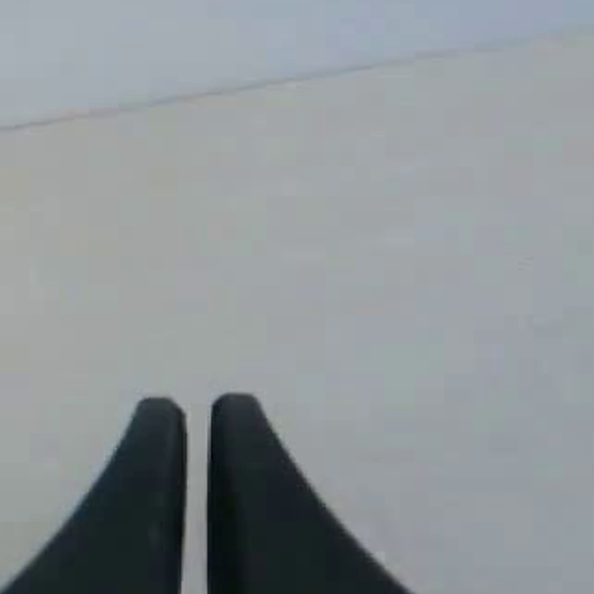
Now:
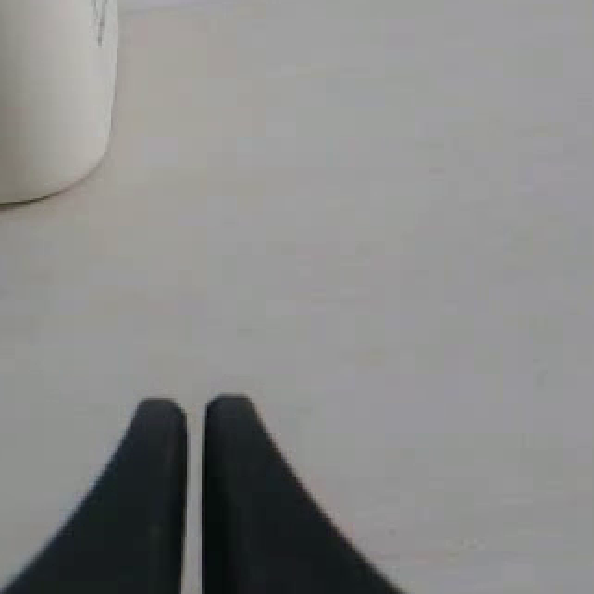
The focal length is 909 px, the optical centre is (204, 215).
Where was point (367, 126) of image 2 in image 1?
[290, 422]
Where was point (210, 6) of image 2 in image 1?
[82, 131]
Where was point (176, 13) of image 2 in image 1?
[38, 142]
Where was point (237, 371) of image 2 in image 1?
out of view
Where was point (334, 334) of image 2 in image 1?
out of view
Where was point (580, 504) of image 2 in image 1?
out of view
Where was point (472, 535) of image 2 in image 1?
out of view
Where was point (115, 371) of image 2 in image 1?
out of view
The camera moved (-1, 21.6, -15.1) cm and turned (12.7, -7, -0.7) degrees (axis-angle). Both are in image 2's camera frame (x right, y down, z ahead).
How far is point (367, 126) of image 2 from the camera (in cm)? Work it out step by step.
Same point in image 1: (290, 422)
Lens distortion: small
Corrected for the turn = (290, 422) rotated by (-12.7, 7, 0.7) degrees = (412, 658)
Disparity in y = 658 - 126 = 532 px
Pixels from centre = 658 - 215 = 443 px
Depth = (focal length * move down - pixels from centre * move ahead) / disparity = (909 * 21.6 - 443 * (-15.1)) / 532 = (19634.4 - (-6689.3)) / 532 = 26323.7 / 532 = 49.5 cm
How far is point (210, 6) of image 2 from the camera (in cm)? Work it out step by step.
Same point in image 1: (82, 131)
Lens distortion: small
Corrected for the turn = (82, 131) rotated by (-12.7, 7, 0.7) degrees = (194, 333)
Disparity in y = 333 - 6 = 327 px
Pixels from centre = 333 - 215 = 118 px
Depth = (focal length * move down - pixels from centre * move ahead) / disparity = (909 * 21.6 - 118 * (-15.1)) / 327 = (19634.4 - (-1781.8)) / 327 = 21416.2 / 327 = 65.5 cm
